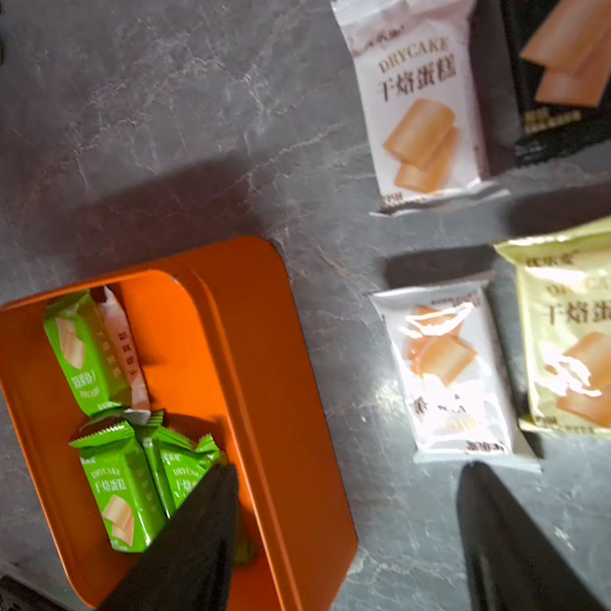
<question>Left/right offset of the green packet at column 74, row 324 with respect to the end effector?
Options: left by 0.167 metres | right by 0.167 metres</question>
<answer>left by 0.167 metres</answer>
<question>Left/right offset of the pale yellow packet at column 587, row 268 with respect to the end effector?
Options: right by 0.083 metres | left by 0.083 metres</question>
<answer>right by 0.083 metres</answer>
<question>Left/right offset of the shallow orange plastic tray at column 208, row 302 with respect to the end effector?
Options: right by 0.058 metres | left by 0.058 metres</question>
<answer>left by 0.058 metres</answer>
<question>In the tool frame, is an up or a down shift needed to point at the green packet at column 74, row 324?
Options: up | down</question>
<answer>down</answer>
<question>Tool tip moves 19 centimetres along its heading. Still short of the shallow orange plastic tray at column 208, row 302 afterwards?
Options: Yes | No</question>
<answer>No</answer>
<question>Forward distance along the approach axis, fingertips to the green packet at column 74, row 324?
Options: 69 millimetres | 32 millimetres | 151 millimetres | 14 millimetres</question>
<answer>151 millimetres</answer>
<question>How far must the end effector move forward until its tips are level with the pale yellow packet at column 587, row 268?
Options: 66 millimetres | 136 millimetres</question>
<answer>66 millimetres</answer>
